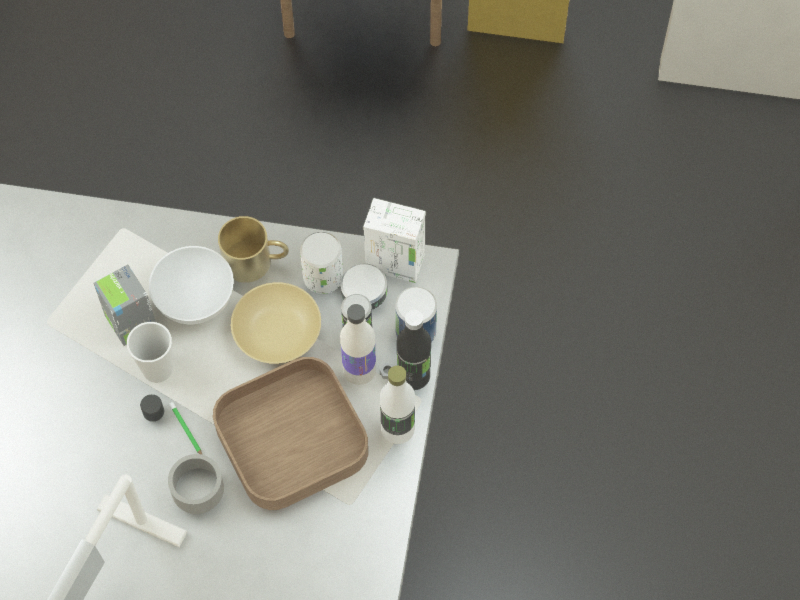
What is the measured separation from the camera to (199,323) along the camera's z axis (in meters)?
3.126

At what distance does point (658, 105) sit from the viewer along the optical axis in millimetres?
4351

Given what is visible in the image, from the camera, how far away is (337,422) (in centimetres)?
303.2

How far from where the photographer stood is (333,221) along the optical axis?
13.784 feet

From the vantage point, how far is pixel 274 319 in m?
3.124

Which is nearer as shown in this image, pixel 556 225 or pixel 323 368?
pixel 323 368

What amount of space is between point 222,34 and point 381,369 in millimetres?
1667

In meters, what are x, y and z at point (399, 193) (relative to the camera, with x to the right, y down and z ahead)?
(-0.001, -0.263, 4.237)

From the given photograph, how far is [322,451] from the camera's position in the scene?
9.866ft

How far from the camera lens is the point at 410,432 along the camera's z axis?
9.825 feet

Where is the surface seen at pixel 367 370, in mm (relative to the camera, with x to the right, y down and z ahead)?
(-57, 124, 3024)

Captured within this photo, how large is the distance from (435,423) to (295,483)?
101.1 cm

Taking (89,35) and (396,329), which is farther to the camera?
(89,35)

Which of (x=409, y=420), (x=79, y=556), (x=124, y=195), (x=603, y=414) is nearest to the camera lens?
(x=79, y=556)

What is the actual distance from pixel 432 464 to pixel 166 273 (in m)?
1.012

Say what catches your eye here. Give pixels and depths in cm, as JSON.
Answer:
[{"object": "bottle", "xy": [358, 347], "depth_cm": 293.9}]

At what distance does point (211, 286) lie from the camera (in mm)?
3154

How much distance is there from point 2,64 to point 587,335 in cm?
166.1
